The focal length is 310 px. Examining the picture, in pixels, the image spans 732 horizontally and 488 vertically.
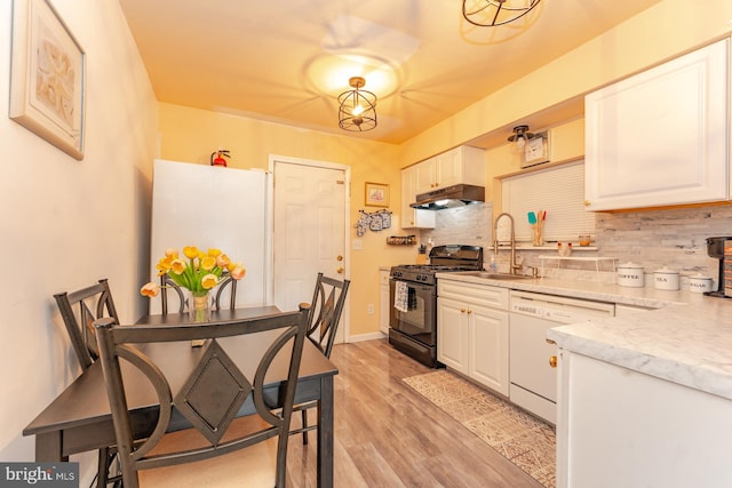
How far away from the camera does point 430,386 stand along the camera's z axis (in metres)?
2.47

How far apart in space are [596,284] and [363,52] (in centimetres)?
233

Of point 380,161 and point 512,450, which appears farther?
point 380,161

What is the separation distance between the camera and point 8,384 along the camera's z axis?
2.66 feet

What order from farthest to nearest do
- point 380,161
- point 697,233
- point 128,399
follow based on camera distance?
point 380,161 → point 697,233 → point 128,399

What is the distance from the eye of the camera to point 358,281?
3.77m

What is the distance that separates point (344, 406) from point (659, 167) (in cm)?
241

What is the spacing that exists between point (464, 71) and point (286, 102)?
161 cm

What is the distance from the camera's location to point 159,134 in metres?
2.88

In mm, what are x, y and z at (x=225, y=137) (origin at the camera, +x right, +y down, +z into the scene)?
(-1441, -1094, 3139)

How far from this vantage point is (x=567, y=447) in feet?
2.66

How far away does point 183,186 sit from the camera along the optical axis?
230 centimetres

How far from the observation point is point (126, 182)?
1.96m

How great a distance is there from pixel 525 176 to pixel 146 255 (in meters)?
3.45

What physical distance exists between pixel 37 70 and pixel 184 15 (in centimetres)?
126

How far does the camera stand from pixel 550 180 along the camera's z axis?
2695 millimetres

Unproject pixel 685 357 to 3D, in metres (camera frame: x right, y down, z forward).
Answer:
(0.68, 0.24, 0.64)

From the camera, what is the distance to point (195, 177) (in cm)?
233

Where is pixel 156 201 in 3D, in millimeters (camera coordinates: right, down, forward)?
(-1533, -309, 2229)

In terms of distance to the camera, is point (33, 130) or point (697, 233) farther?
point (697, 233)

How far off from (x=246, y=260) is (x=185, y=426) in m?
1.69

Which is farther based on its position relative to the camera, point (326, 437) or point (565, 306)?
point (565, 306)

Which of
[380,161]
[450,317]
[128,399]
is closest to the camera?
[128,399]
